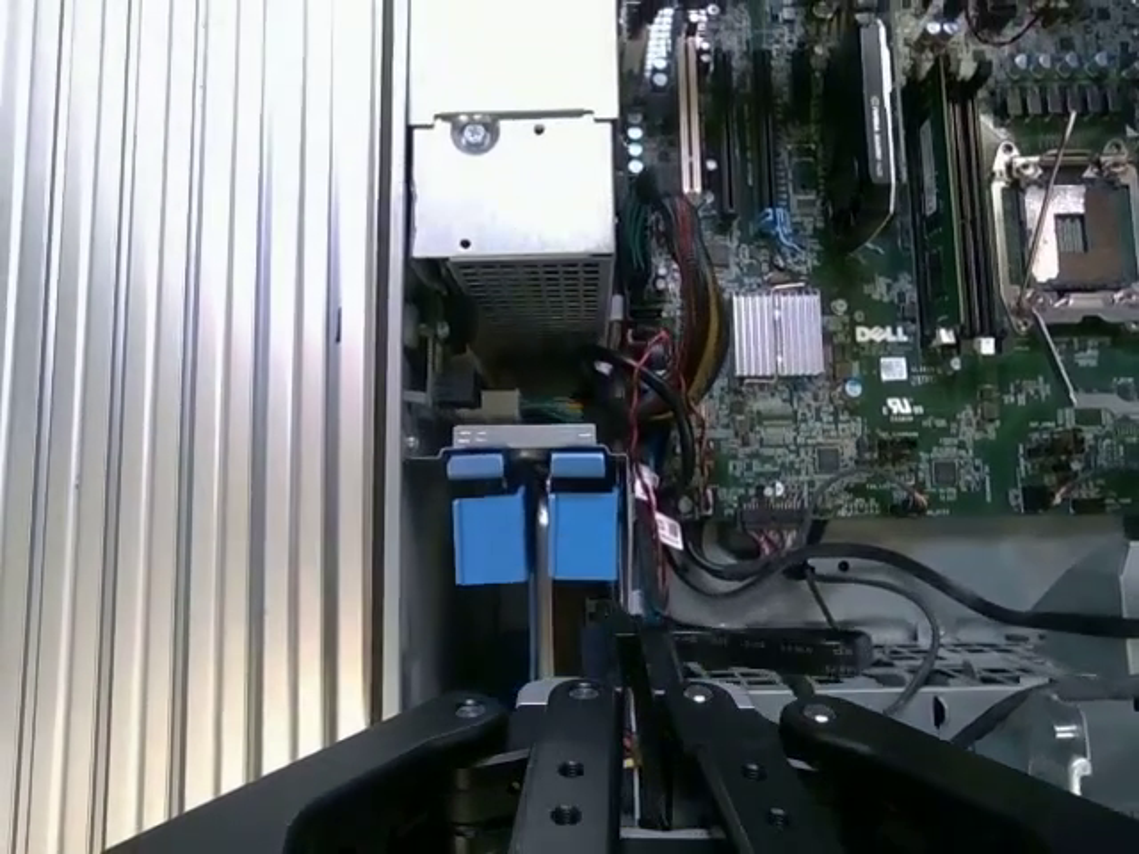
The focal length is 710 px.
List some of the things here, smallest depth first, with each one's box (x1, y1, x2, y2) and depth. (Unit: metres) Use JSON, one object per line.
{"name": "black cable", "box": [949, 676, 1139, 749], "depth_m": 0.229}
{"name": "black cable", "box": [806, 573, 941, 715], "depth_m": 0.262}
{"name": "black cable", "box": [587, 345, 698, 489], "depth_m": 0.283}
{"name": "black cable", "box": [632, 502, 667, 616], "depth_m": 0.293}
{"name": "black cable", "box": [719, 543, 1139, 639], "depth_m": 0.339}
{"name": "black cable", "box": [794, 466, 927, 544], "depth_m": 0.348}
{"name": "black cable", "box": [666, 550, 739, 600], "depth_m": 0.351}
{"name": "black cable", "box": [683, 523, 765, 582], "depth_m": 0.351}
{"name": "silver heatsink", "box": [733, 292, 826, 379], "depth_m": 0.352}
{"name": "green motherboard", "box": [701, 0, 1139, 516], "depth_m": 0.354}

